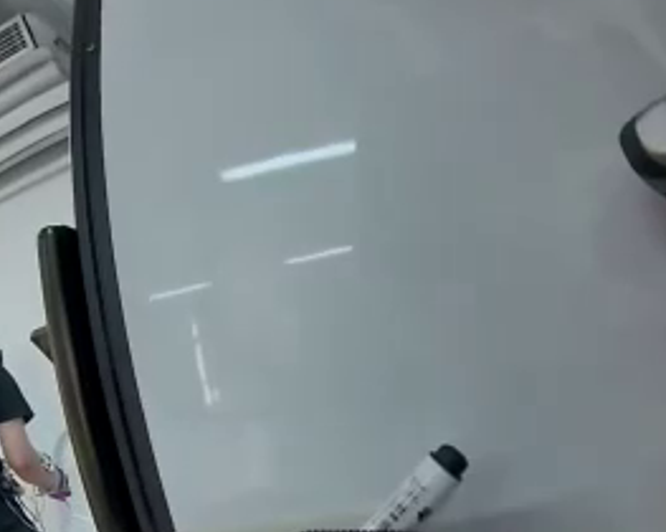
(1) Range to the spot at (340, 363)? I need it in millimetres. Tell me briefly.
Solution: The estimated depth of the spot at (340, 363) from the camera is 183 millimetres.
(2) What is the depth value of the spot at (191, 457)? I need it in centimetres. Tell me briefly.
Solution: The distance from the camera to the spot at (191, 457) is 16.4 centimetres.
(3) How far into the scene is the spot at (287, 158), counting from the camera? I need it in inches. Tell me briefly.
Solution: The estimated depth of the spot at (287, 158) from the camera is 8.0 inches.
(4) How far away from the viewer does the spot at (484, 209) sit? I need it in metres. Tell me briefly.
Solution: The spot at (484, 209) sits 0.203 metres from the camera.
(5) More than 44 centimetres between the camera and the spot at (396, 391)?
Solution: no
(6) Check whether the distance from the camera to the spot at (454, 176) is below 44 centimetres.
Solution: yes
